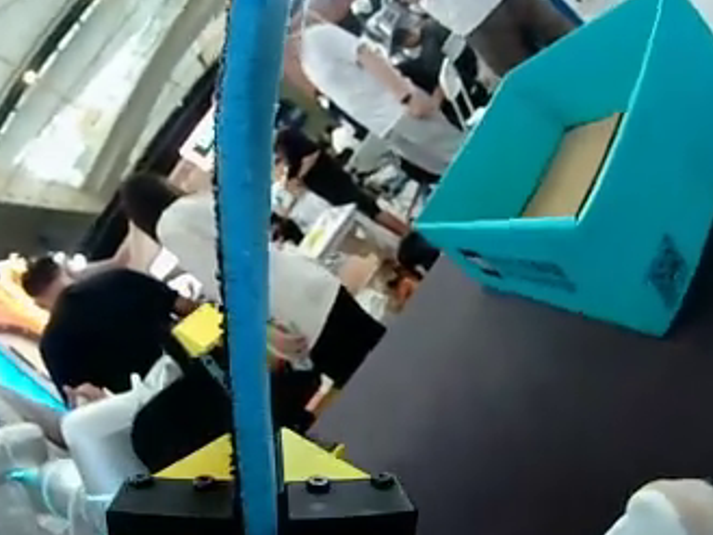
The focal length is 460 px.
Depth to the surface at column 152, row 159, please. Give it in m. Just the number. 7.10
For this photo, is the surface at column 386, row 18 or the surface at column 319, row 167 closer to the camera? surface at column 319, row 167
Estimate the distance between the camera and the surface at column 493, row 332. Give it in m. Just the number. 0.56
